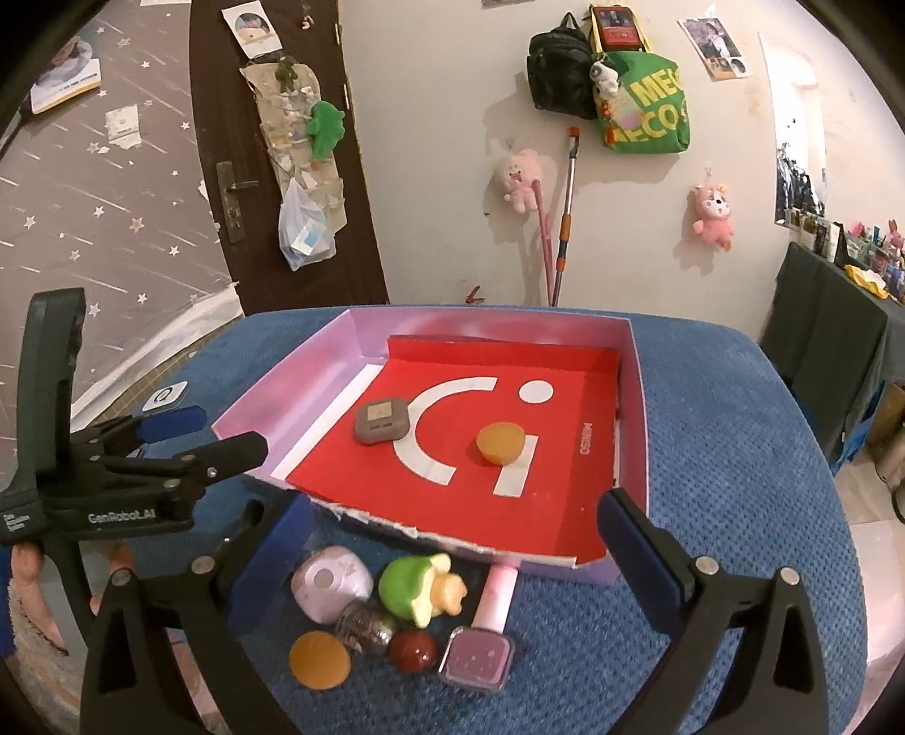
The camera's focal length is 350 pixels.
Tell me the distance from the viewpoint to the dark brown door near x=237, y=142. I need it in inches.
26.7in
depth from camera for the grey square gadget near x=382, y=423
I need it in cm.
29.7cm
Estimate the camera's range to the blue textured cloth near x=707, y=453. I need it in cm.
23.3cm
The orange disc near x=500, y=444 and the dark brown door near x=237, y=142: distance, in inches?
44.1in
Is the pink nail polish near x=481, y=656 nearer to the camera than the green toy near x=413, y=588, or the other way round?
the pink nail polish
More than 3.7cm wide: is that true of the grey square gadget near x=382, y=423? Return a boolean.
true
